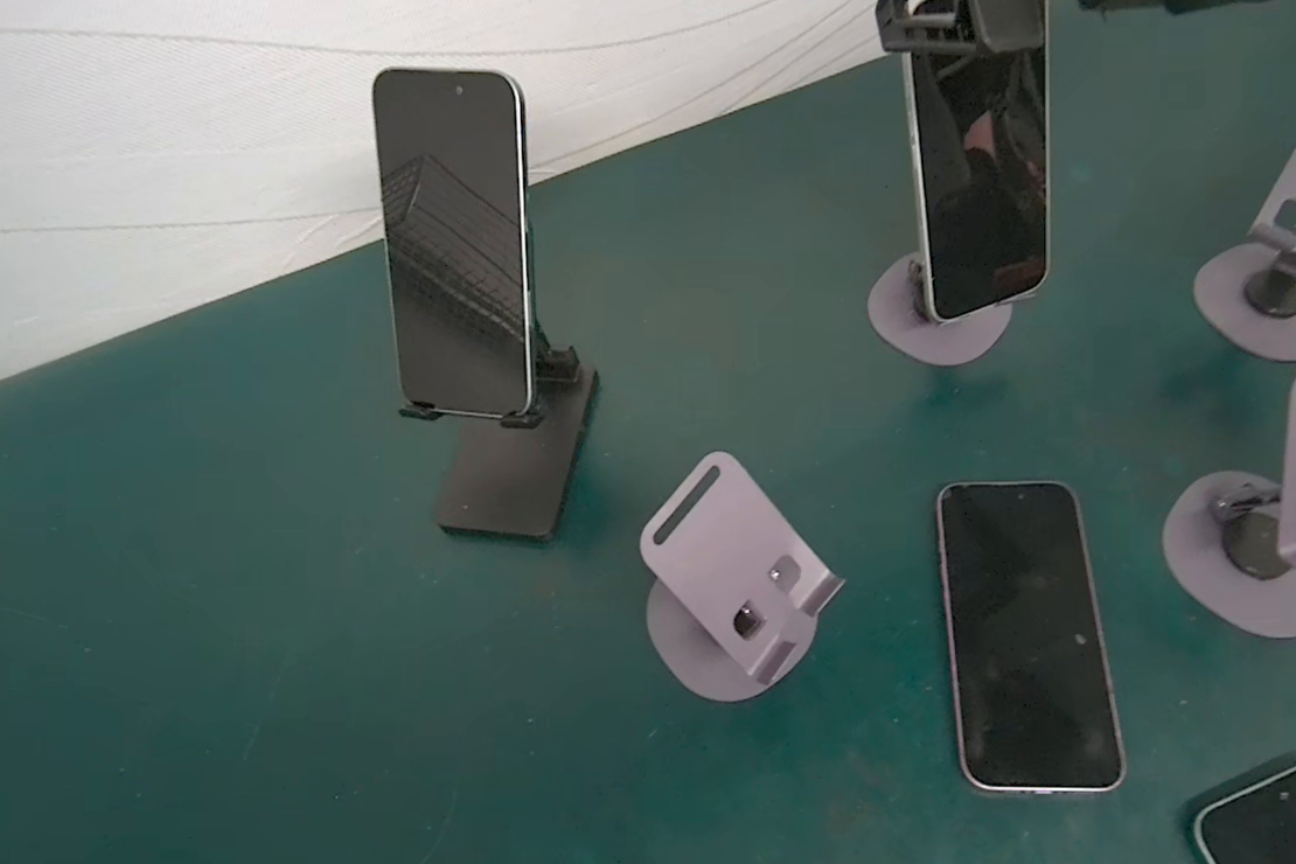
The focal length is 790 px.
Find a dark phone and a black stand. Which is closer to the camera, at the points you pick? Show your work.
Dark phone: at (1032, 689), depth: about 36.8 cm
Black stand: at (503, 489), depth: about 44.4 cm
Comparison: 36.8 < 44.4
Answer: dark phone
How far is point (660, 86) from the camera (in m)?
0.570
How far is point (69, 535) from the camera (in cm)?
46.4
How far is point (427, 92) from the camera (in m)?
0.351
